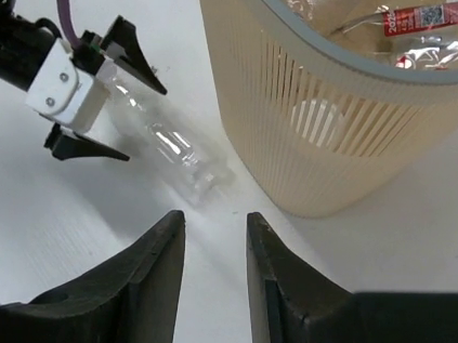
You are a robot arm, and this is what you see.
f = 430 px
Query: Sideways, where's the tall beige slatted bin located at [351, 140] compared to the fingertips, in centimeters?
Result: I'd say 7.9 centimeters right.
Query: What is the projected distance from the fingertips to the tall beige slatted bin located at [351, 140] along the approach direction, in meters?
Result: About 0.100 meters along the axis.
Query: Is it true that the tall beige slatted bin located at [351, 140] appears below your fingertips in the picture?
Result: No.
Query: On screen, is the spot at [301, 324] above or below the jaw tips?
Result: The spot at [301, 324] appears below the jaw tips in the photo.
